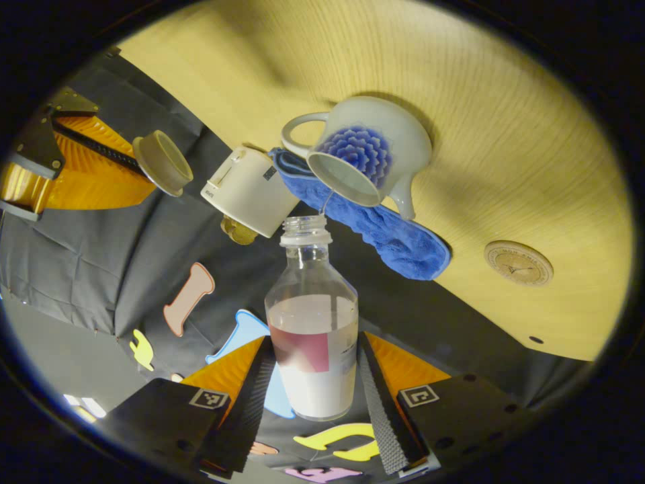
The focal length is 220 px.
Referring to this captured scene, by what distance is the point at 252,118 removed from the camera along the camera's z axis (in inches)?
11.39

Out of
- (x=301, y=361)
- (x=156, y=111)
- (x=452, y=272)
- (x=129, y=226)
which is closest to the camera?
(x=301, y=361)

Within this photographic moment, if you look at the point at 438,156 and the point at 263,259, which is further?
the point at 263,259

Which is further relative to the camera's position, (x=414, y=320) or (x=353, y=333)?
(x=414, y=320)

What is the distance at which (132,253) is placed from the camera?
70.6 centimetres

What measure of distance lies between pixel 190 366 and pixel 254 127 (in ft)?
2.884

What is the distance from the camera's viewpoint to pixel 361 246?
536mm

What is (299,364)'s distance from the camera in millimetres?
110

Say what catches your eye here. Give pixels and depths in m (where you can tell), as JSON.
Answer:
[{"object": "lid", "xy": [164, 163]}, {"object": "water bottle", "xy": [314, 335]}, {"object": "teapot", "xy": [367, 158], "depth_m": 0.115}]

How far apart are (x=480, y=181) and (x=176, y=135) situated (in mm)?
857

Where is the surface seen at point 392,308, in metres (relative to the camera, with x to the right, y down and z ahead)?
(0.173, 0.184, 0.483)

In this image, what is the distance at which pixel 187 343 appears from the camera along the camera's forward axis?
22.75 inches

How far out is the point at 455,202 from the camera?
193 mm

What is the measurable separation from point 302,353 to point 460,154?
19.4 cm

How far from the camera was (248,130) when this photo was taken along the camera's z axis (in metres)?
0.354

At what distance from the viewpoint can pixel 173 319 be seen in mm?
612

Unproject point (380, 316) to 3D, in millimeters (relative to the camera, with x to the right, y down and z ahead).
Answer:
(145, 207, 485)

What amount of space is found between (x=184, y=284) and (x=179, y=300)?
0.078m
